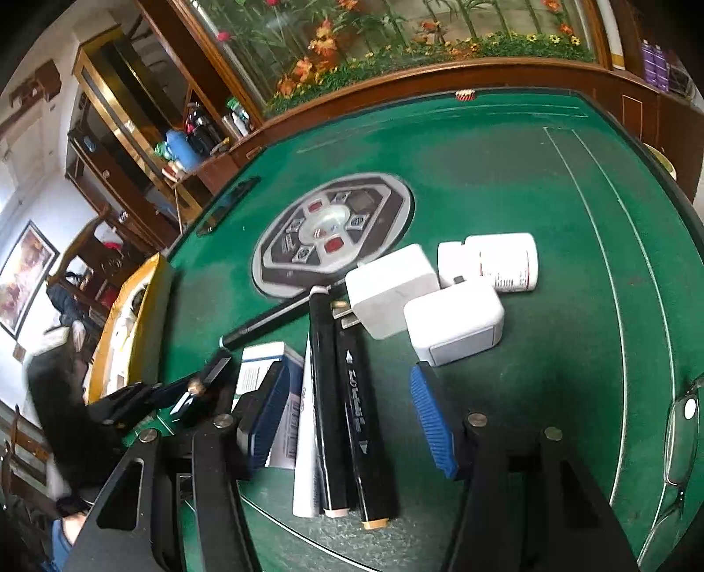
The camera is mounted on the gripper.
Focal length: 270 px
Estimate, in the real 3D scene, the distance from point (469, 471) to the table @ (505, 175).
261 millimetres
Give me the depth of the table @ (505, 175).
217 millimetres
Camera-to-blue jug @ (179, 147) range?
1373 millimetres
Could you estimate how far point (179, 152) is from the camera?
1402 millimetres
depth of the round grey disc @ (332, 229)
272 millimetres
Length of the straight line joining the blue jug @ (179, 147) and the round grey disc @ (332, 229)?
1860 millimetres
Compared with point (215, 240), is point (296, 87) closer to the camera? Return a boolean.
false
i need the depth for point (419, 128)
351 millimetres
